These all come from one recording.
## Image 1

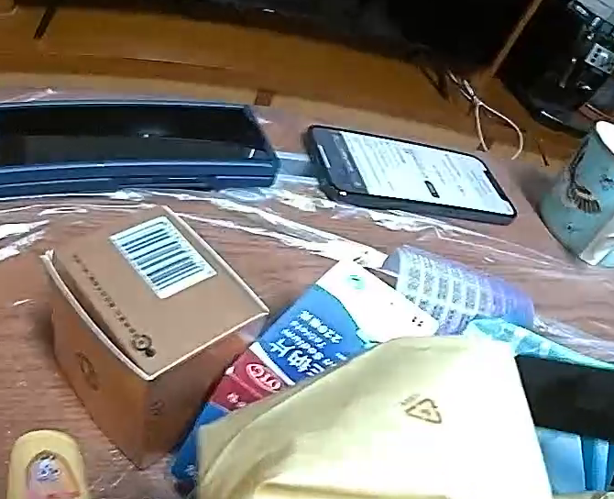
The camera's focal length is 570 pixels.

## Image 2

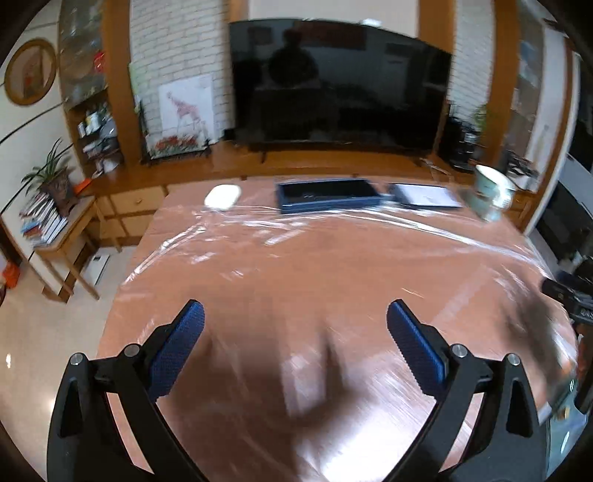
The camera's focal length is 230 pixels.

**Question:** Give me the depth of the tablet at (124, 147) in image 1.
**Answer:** 27.2cm

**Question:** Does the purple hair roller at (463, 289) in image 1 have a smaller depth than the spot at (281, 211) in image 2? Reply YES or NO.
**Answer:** YES

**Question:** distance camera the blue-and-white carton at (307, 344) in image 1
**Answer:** 18.1cm

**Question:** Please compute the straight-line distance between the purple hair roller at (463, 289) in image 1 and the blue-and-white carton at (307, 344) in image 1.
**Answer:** 10.6cm

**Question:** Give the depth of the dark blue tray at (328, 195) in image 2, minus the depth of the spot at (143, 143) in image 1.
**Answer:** 4.5cm

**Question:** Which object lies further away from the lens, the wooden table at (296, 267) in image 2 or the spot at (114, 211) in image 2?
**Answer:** The spot at (114, 211) in image 2

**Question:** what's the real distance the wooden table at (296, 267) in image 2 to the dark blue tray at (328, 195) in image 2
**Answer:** 13.0cm

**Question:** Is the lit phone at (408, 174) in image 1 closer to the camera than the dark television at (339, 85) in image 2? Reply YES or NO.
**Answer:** YES

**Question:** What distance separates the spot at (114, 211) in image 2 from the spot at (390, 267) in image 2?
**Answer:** 160.1cm

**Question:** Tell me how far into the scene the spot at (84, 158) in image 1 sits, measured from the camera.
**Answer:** 25.8cm

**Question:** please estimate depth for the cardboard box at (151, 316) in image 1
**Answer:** 15.7cm

